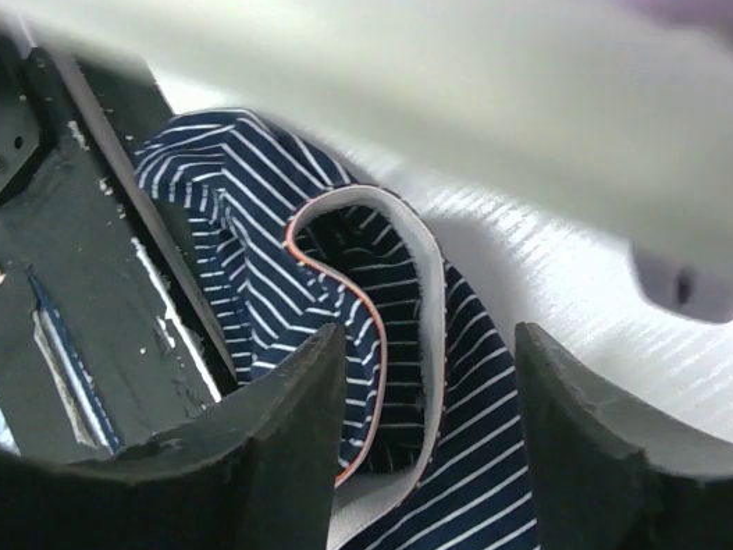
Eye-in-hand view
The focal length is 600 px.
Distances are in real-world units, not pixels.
- So how far is pixel <680, 301> from pixel <66, 151>?
- 10.7 inches
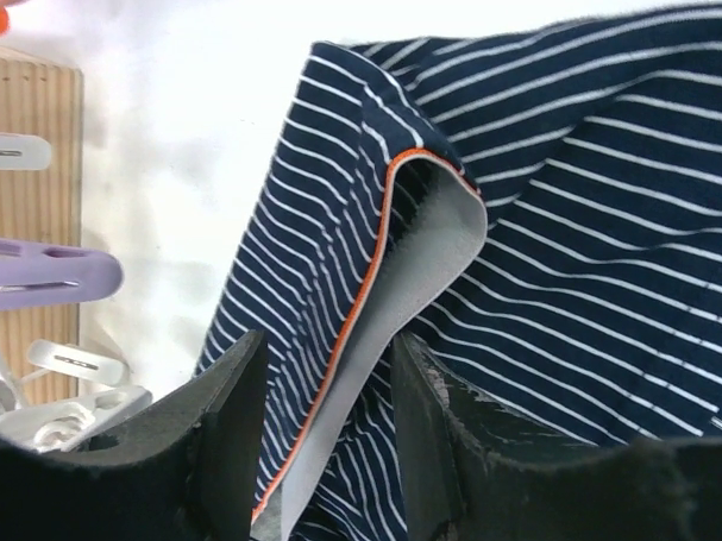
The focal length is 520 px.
- So how far is pixel <601, 13> from pixel <195, 527>?
- 5.3 inches
